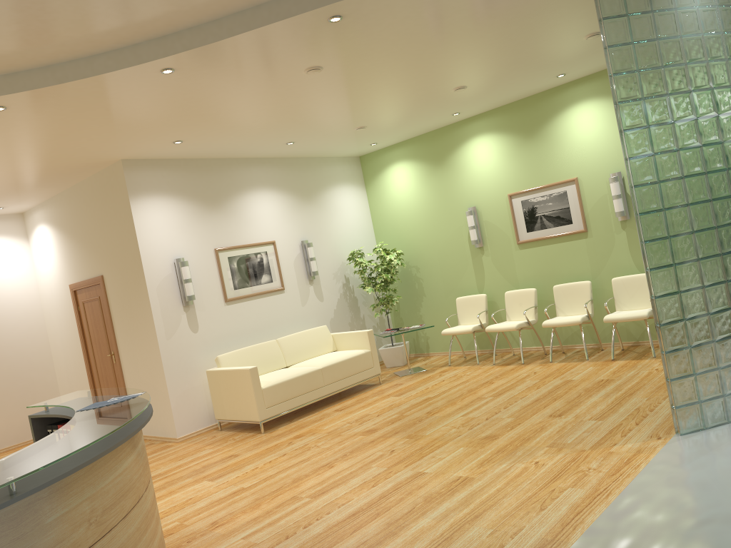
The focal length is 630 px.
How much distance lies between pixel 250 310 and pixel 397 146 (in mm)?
3478

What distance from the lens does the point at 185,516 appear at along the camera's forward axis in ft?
15.8

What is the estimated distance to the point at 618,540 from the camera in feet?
10.6

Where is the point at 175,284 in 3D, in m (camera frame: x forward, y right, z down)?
(7.61, -2.29, 0.12)

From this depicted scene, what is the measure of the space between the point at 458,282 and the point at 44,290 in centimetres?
612

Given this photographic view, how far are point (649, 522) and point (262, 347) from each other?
5442 mm

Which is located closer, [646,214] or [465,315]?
[646,214]

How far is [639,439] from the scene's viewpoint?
4.59m

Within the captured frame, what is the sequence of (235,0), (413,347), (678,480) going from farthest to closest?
(413,347) > (235,0) > (678,480)

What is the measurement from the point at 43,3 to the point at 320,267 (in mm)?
5968

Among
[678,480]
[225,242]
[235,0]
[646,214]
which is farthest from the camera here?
[225,242]

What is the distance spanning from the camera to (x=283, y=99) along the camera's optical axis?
6165mm

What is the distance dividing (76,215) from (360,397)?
14.4ft

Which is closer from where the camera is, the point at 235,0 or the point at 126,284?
the point at 235,0

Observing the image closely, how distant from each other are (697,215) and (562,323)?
10.5 ft

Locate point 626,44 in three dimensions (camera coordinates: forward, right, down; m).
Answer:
(4.46, 1.84, -1.62)

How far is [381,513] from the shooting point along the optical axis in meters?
4.16

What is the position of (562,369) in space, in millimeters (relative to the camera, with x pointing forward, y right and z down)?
(7274, 2260, 1095)

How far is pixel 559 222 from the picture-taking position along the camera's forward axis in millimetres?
8200

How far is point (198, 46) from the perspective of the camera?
14.6 ft

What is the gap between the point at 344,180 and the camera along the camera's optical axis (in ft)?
32.8

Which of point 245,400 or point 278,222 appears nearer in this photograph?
point 245,400

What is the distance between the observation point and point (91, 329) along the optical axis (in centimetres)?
851
